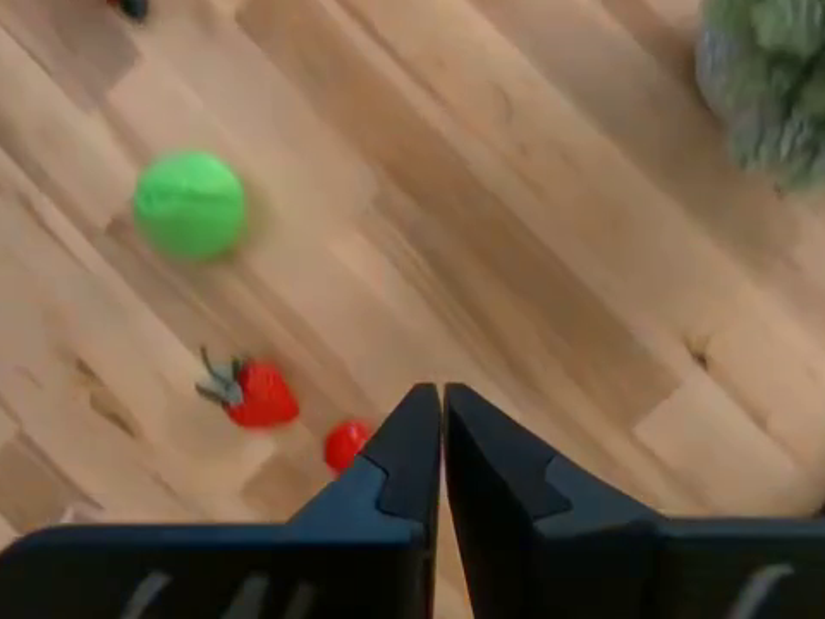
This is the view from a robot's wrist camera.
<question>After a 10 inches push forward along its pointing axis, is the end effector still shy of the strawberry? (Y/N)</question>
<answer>N</answer>
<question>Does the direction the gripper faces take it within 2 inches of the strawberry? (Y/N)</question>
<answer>N</answer>
